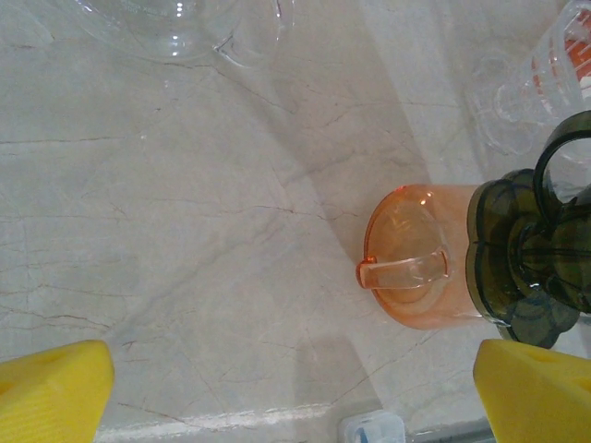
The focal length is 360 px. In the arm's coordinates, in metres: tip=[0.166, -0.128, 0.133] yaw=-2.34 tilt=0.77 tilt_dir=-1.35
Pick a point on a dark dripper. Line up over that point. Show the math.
Dark dripper: at (534, 249)
Going straight down, the gripper lands at: (188, 320)
Gap right in the picture ≈ 0.131 m
Gap up in the picture ≈ 0.035 m
Picture right, in the arm's axes = (cos(yaw), sin(yaw)) = (cos(-2.34), sin(-2.34)) = (-0.696, -0.718)
Picture up, in the arm's axes = (-sin(yaw), cos(yaw)) = (0.718, -0.696)
Move = gap right * picture right + gap up * picture up = 0.131 * (-0.696, -0.718) + 0.035 * (0.718, -0.696) = (-0.066, -0.118) m
Goal = tip + move = (0.166, -0.128) + (-0.066, -0.118) = (0.100, -0.246) m
Distance to move = sqrt((-0.066)^2 + (-0.118)^2) = 0.135 m
Lined up before moving (within 0.02 m)? 0.135 >= 0.02, so no
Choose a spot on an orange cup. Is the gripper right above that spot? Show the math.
Orange cup: at (414, 268)
Going straight down, the gripper lands at: (188, 320)
Gap right in the picture ≈ 0.097 m
Gap up in the picture ≈ 0.027 m
Picture right, in the arm's axes = (cos(yaw), sin(yaw)) = (cos(-2.34), sin(-2.34)) = (-0.696, -0.718)
Picture up, in the arm's axes = (-sin(yaw), cos(yaw)) = (0.718, -0.696)
Move = gap right * picture right + gap up * picture up = 0.097 * (-0.696, -0.718) + 0.027 * (0.718, -0.696) = (-0.048, -0.088) m
Goal = tip + move = (0.166, -0.128) + (-0.048, -0.088) = (0.118, -0.216) m
Distance to move = sqrt((-0.048)^2 + (-0.088)^2) = 0.100 m
Lined up (within 0.02 m)? 0.100 >= 0.02, so no
